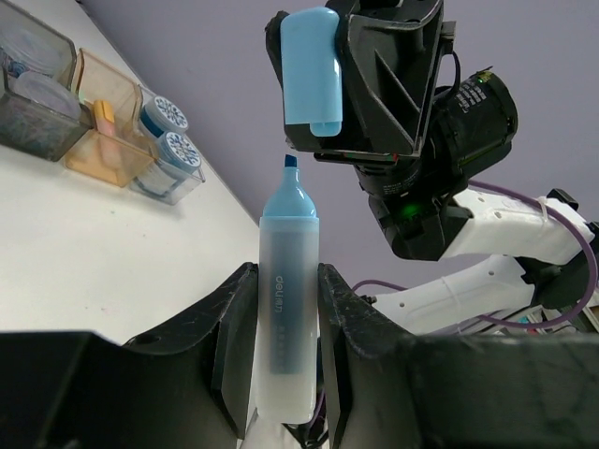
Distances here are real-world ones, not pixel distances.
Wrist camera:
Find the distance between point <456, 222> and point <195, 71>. 61.1 centimeters
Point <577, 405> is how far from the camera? 3.0 centimeters
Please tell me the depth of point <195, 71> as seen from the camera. 72.0 centimeters
